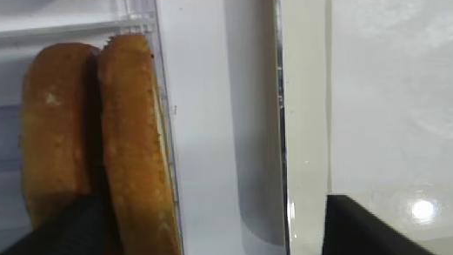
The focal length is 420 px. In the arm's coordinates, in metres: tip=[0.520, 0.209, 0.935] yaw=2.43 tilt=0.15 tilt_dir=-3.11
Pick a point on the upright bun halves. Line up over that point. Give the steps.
Upright bun halves: pixel (138, 161)
Where the gripper would land: (188, 122)
Error right in the image ≈ -0.022 m
Error up in the image ≈ 0.015 m, after correcting for the viewing angle (in raw pixels, the point is below the landing spot)
Image right, in the arm's axes = (cos(yaw), sin(yaw)) = (cos(2.43), sin(2.43)) = (-0.757, 0.653)
Image up, in the arm's axes = (-sin(yaw), cos(yaw)) = (-0.653, -0.757)
Move = error right × image right + error up × image up = -0.022 × (-0.757, 0.653) + 0.015 × (-0.653, -0.757) = (0.007, -0.026) m
Target = tip + move = (0.520, 0.209) + (0.007, -0.026) = (0.527, 0.183) m
Length of the move = √(0.007² + (-0.026)²) = 0.027 m
Lined up before the move (within 0.02 m)? 0.027 ≥ 0.02, so no
